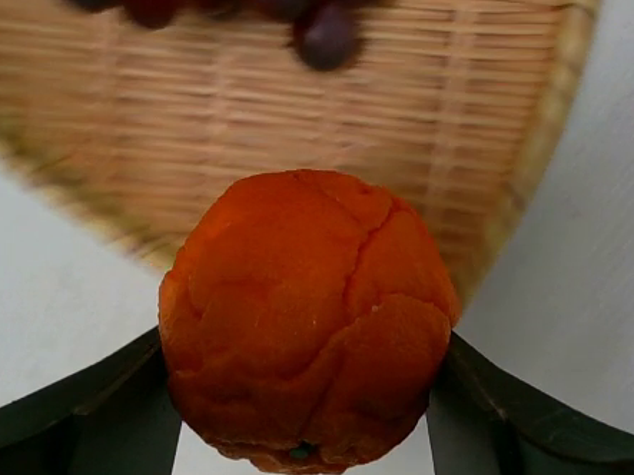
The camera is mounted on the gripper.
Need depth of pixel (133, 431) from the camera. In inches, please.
4.1in from the camera.
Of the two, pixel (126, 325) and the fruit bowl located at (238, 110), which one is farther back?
Pixel (126, 325) sits farther back.
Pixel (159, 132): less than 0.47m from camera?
Yes
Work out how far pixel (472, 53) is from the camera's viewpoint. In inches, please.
Roughly 6.7in.
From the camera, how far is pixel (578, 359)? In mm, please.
I'd say 200mm.
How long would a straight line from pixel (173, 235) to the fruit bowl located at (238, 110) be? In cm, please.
They're about 4.7cm apart.
